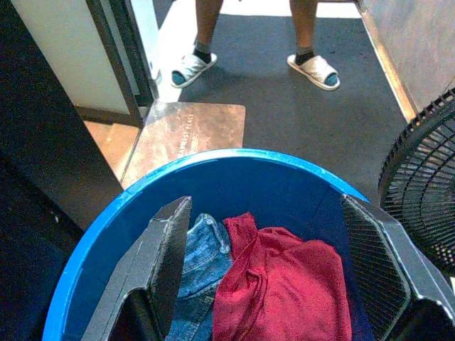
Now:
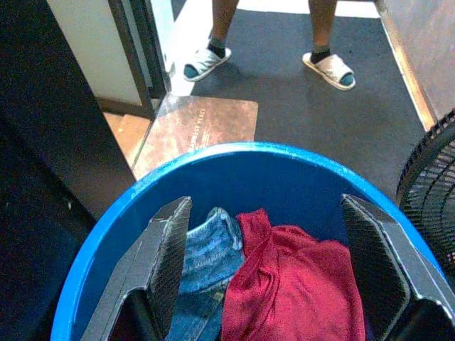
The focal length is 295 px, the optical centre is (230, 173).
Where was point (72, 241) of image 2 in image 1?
[59, 254]
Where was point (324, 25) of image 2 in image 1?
[307, 27]
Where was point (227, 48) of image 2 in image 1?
[212, 53]
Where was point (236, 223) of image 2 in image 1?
[223, 227]
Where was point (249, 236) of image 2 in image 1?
[236, 239]
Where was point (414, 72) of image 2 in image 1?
[395, 69]
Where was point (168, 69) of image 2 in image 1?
[155, 77]
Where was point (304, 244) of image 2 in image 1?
[290, 245]
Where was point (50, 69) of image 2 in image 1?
[30, 88]
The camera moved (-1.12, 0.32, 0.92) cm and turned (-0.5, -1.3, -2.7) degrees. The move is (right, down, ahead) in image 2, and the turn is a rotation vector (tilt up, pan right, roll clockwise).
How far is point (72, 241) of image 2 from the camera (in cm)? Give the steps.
Match in image 1: (59, 254)
Lens distortion: small
With the camera's turn undone = (59, 254) rotated by (0.5, 1.3, 2.7) degrees = (65, 242)
Parallax in x = 65 - 72 = -7 px, too small to triangulate
Depth: about 25.6 cm
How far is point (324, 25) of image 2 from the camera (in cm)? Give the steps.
Match in image 1: (307, 27)
Lens distortion: small
With the camera's turn undone = (307, 27) rotated by (0.5, 1.3, 2.7) degrees = (321, 27)
Parallax in x = 321 - 324 = -3 px, too small to triangulate
Depth: about 113.8 cm
